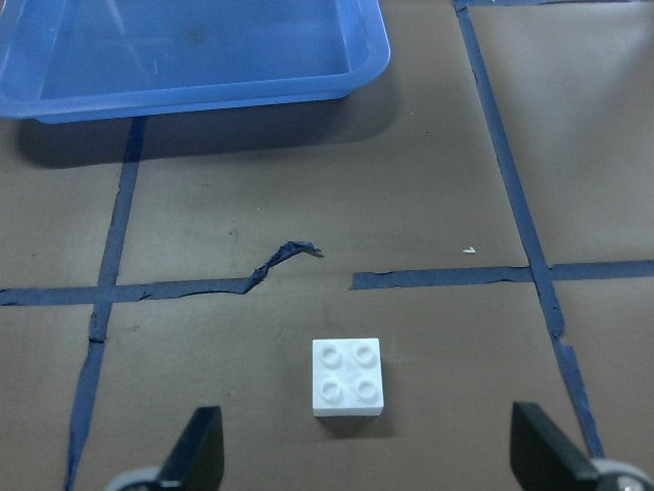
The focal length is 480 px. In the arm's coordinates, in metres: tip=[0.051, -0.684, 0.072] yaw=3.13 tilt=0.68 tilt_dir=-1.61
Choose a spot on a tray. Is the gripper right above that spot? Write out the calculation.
Tray: pixel (80, 58)
Going straight down, the gripper lands at: (353, 452)
Offset right in the image ≈ -0.193 m
Offset up in the image ≈ 0.271 m
Image right, in the arm's axes = (cos(yaw), sin(yaw)) = (cos(3.13), sin(3.13)) = (-1.000, 0.012)
Image up, in the arm's axes = (-sin(yaw), cos(yaw)) = (-0.012, -1.000)
Move = offset right × image right + offset up × image up = -0.193 × (-1.000, 0.012) + 0.271 × (-0.012, -1.000) = (0.190, -0.273) m
Goal = tip + move = (0.051, -0.684) + (0.190, -0.273) = (0.241, -0.957) m
Length of the move = √(0.190² + (-0.273)²) = 0.333 m
Lined up (within 0.02 m)? 0.333 ≥ 0.02, so no
